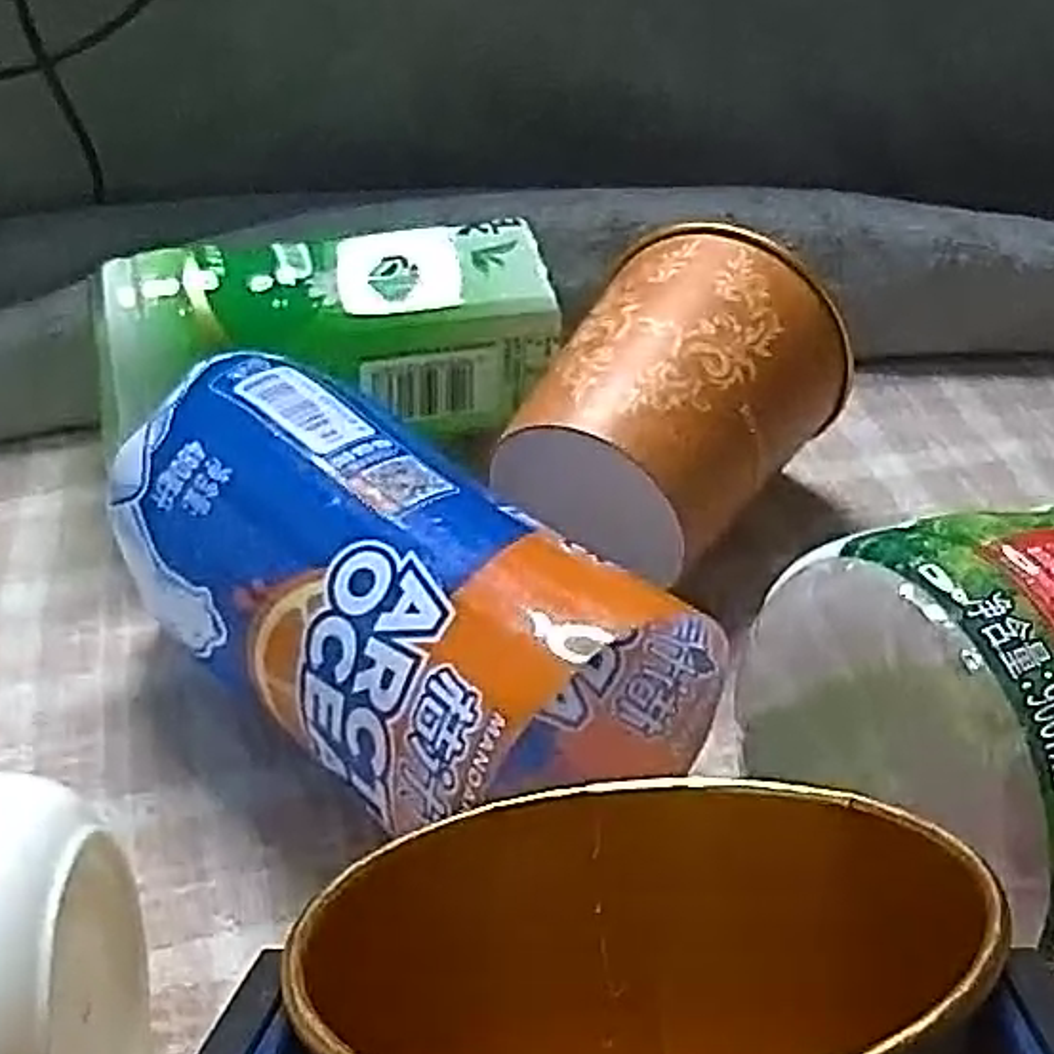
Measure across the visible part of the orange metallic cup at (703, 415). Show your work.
Physical span ~ 6.0 cm
Endpoints: (577, 328), (782, 470)
Apparent span = sqrt((782 - 577)**2 + (470 - 328)**2) = 249 px
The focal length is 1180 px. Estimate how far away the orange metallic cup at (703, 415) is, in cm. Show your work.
Distance from the camera = focal length * physical span / apparent span = 1180 * 6.0 / 249 = 28.4 cm
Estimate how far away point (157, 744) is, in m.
0.239
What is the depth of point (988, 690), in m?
0.160
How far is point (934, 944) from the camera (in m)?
0.126
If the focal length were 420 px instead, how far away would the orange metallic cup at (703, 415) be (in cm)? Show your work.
Distance from the camera = focal length * physical span / apparent span = 420 * 6.0 / 249 = 10.1 cm
